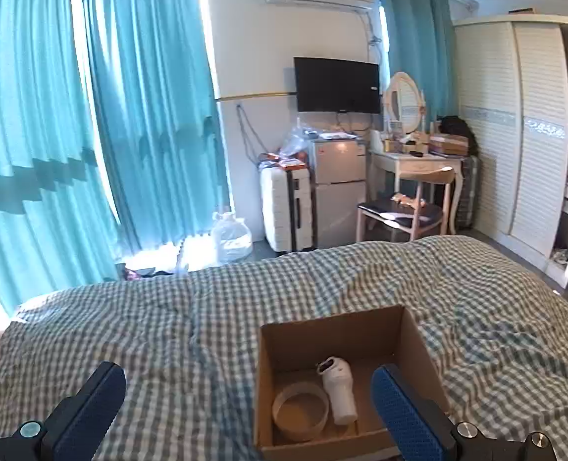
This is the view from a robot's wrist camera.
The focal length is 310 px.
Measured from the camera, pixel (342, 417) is 0.347m away.
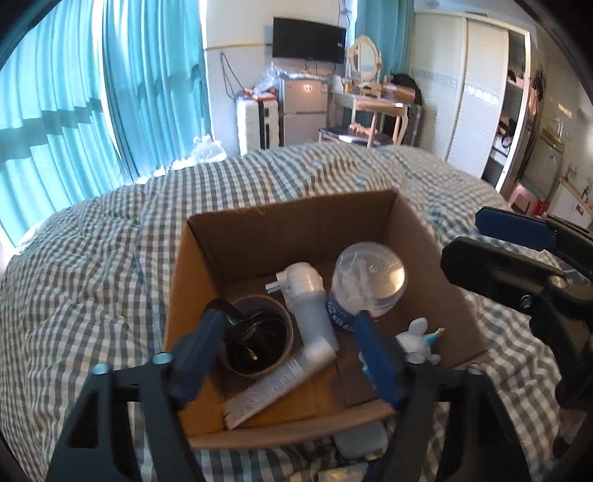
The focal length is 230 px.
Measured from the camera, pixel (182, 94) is 1.555m away.
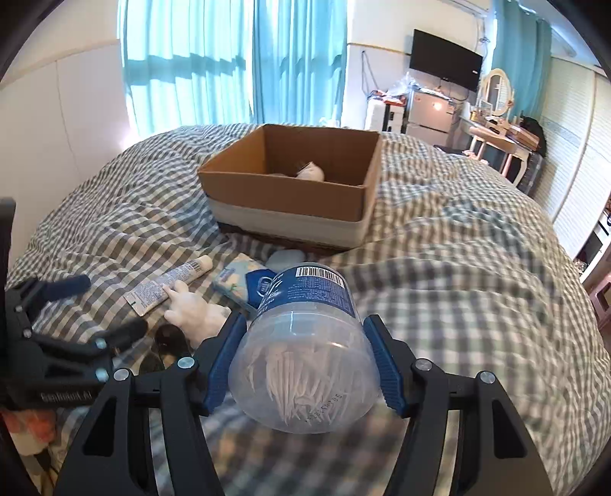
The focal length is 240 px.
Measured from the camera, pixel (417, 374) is 0.067m away.
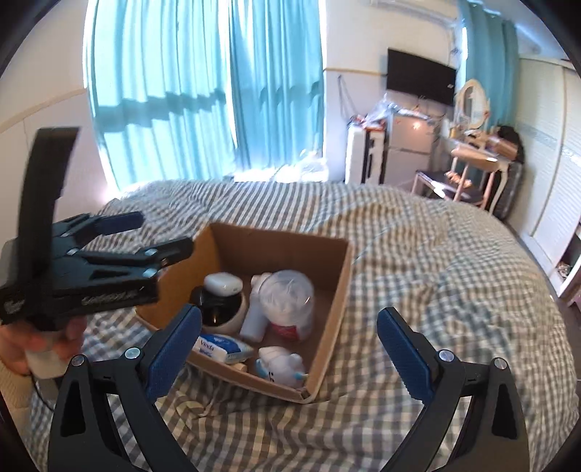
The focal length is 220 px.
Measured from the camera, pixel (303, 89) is 1.811m away.
